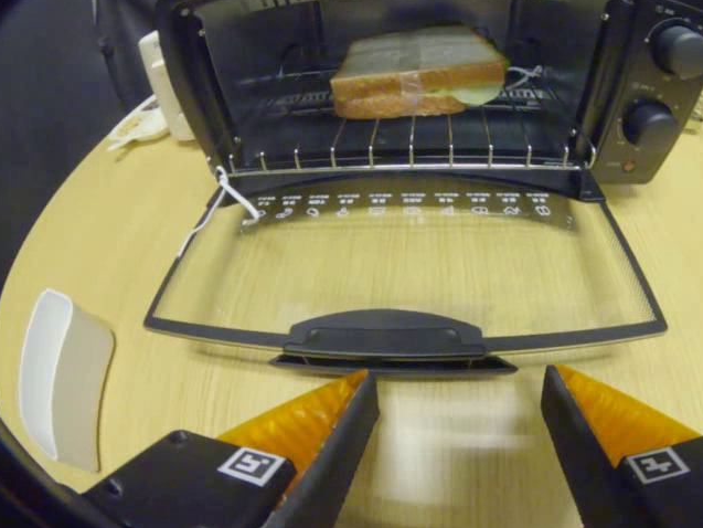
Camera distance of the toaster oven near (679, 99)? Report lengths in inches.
5 inches.
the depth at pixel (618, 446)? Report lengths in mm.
67 millimeters.
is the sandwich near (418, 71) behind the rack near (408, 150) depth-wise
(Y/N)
N.
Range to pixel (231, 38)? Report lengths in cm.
18 centimeters.
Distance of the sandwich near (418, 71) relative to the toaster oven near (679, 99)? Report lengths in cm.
16 centimeters.
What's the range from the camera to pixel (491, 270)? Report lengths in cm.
19 centimeters.
